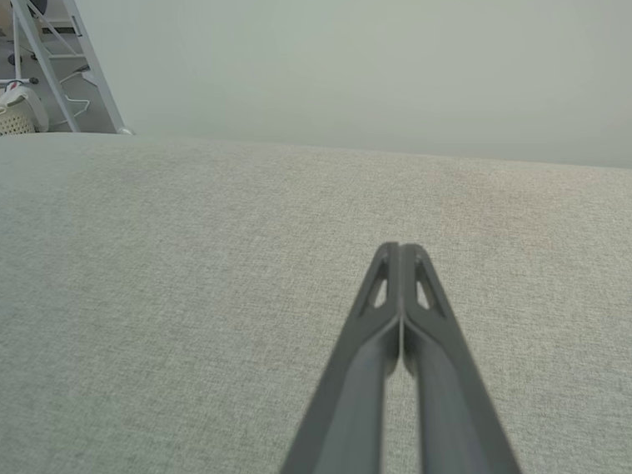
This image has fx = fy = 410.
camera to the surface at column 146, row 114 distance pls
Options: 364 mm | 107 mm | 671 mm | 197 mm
671 mm
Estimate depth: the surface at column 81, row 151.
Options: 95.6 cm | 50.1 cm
50.1 cm
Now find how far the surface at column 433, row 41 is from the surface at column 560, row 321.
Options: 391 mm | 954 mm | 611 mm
391 mm
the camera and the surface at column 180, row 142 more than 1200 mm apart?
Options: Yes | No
No
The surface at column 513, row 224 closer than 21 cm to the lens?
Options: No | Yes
No
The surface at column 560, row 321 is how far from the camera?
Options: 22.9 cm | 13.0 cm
22.9 cm
